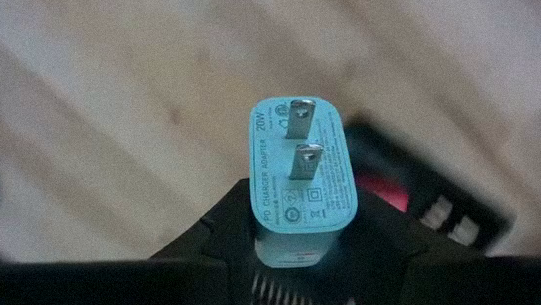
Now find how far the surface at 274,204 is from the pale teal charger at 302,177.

0.01 m.

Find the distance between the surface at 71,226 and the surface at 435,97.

0.28 m.

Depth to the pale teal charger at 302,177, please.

0.09 m.

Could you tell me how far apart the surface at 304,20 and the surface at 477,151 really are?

0.15 m.

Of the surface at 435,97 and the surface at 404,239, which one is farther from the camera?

The surface at 435,97.

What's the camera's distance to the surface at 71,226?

0.24 m.

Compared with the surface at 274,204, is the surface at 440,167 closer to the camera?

No.

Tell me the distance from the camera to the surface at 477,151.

0.22 m.

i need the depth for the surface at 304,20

0.20 m.

